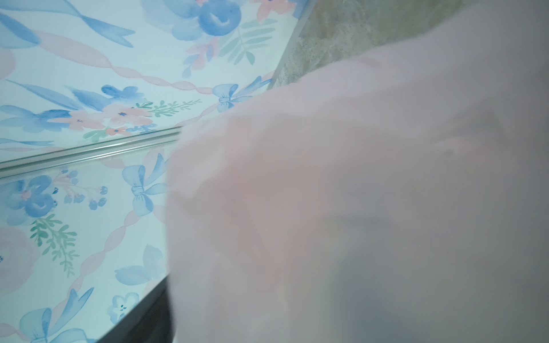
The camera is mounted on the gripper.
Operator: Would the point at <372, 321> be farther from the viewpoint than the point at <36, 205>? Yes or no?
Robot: No.
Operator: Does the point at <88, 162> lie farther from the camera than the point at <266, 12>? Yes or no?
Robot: Yes.
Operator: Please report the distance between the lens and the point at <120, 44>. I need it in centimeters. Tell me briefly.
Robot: Around 27.4 cm.
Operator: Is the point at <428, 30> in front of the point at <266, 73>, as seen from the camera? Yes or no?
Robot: Yes.
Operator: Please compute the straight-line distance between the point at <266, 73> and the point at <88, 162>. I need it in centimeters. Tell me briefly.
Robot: It's about 54.5 cm.
